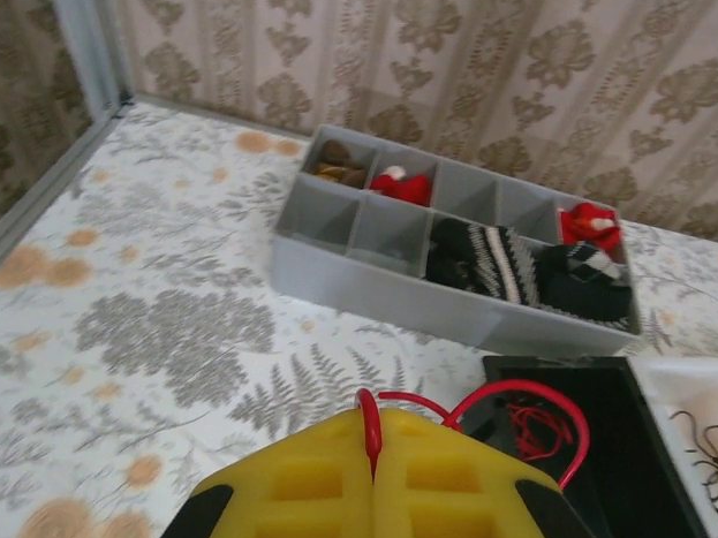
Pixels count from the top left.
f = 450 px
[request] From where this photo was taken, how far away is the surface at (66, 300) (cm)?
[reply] I'd say 37.0 cm.
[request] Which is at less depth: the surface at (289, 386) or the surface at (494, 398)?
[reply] It's the surface at (494, 398).
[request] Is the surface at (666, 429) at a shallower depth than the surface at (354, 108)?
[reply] yes
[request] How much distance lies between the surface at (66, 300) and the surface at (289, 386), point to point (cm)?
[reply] approx 19.8 cm
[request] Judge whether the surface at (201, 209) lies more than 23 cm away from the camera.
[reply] yes
